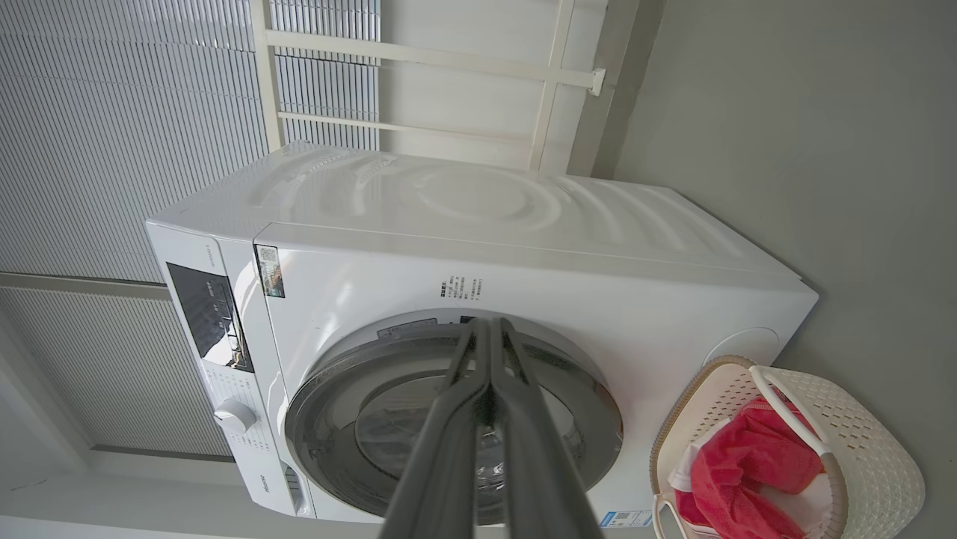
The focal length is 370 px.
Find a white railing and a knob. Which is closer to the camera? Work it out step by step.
White railing: pixel (271, 38), depth ≈ 80.5 cm
Knob: pixel (234, 416), depth ≈ 51.6 cm
Depths: 51.6 < 80.5
Closer to the camera: knob
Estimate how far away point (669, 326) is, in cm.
45.2
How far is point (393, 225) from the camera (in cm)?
43.8
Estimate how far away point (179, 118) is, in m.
1.035
